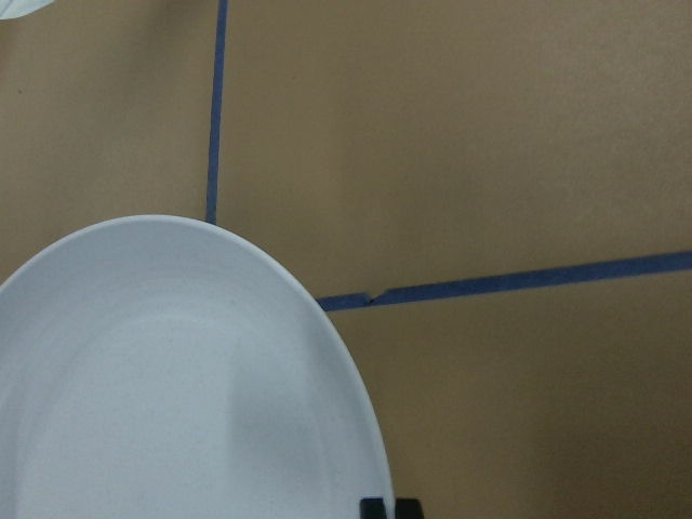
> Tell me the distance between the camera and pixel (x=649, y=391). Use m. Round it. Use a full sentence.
The distance between the camera and pixel (x=649, y=391) comes out to 0.25 meters.
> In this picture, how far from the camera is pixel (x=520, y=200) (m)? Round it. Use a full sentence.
The depth of pixel (x=520, y=200) is 0.30 meters.
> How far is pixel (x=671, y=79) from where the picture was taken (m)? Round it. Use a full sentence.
The picture puts pixel (x=671, y=79) at a depth of 0.28 meters.
